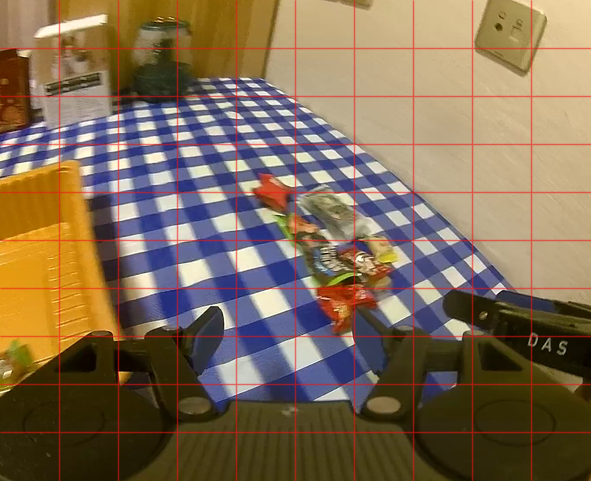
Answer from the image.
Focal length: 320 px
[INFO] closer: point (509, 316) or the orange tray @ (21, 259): point (509, 316)
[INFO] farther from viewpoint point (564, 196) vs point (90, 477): point (564, 196)
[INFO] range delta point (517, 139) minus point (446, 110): -0.08 m
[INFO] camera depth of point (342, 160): 0.51 m
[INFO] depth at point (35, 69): 0.35 m
